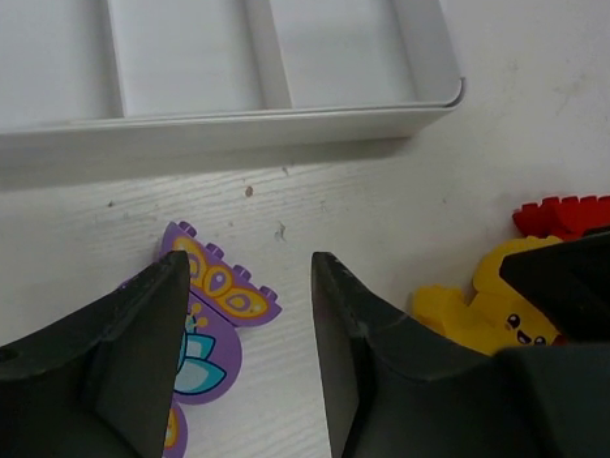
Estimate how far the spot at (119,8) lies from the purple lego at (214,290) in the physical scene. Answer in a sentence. A straight line from the purple lego at (214,290) to the spot at (119,8) would be 15.6 cm long.
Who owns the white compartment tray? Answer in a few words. Can't tell from the photo.
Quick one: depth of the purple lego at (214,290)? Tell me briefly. The depth of the purple lego at (214,290) is 22.0 cm.
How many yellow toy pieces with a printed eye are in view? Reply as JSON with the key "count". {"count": 1}
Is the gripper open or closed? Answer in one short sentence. The gripper is open.
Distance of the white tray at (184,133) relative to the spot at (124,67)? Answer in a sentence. The distance separating the spot at (124,67) and the white tray at (184,133) is roughly 5.8 cm.
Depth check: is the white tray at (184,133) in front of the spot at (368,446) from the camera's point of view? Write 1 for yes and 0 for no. 0
